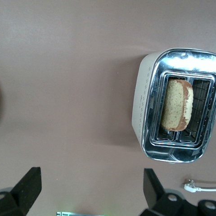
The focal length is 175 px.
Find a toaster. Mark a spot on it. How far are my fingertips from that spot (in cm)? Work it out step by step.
Where the fingertips would meet: at (94, 172), depth ≈ 16.4 cm
Toaster: at (150, 101), depth ≈ 36.4 cm
Ahead = object depth - fingertip depth = 36.4 - 16.4 = 20.0 cm
Right of the fingertips ≈ 10.5 cm
Down from the fingertips ≈ -7.5 cm
Total distance = √(ahead² + right² + down²) = √(20.0² + 10.5² + (-7.5)²) = 23.8 cm
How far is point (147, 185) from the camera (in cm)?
13.3
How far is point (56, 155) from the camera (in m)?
0.588
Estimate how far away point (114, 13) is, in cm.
48.1
